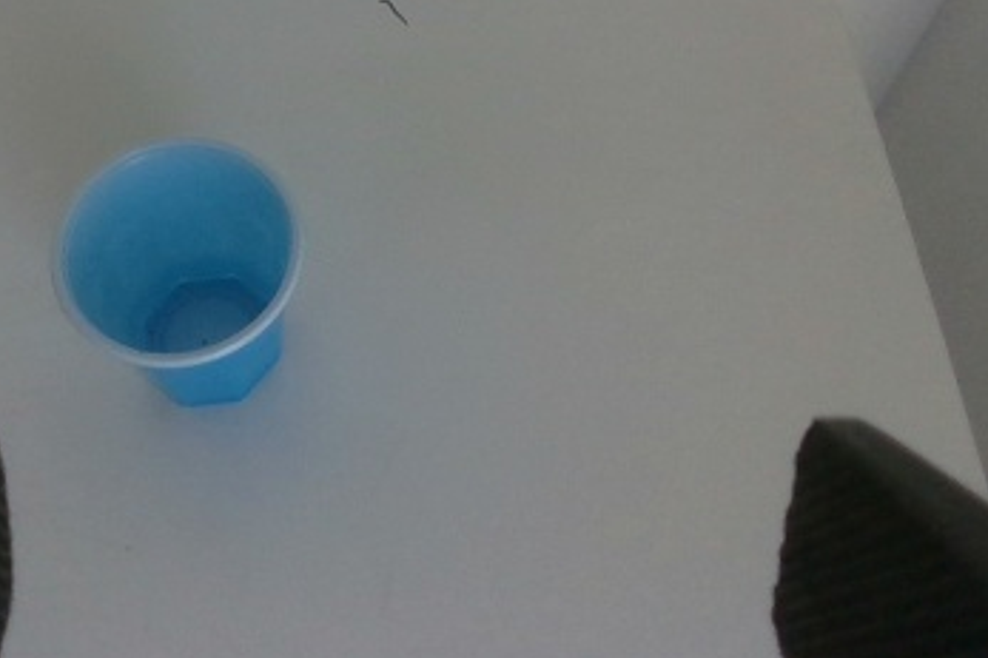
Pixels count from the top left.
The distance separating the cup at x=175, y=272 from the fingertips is 0.323 meters.
